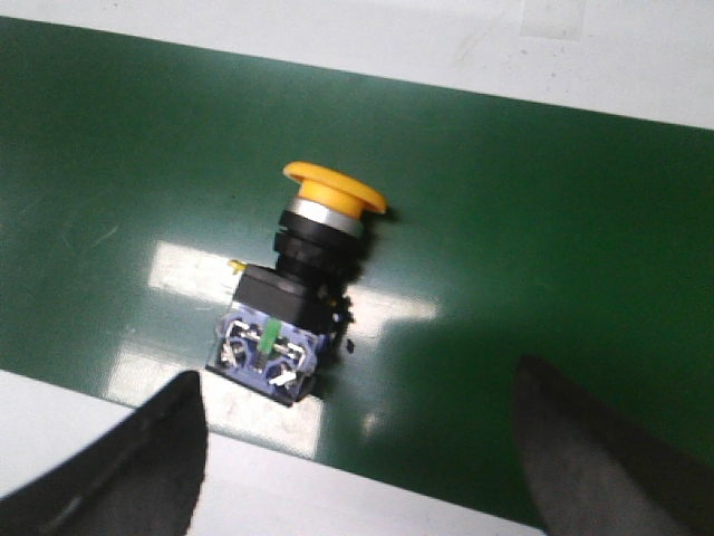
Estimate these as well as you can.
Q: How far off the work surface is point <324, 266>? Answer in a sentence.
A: It's 2.9 centimetres up.
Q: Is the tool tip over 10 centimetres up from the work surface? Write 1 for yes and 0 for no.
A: 0
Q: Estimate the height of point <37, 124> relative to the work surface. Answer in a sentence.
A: Its height is 0.0 centimetres.
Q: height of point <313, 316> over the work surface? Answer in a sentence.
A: Its height is 3.0 centimetres.
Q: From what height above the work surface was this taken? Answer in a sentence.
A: It's 20.1 centimetres up.
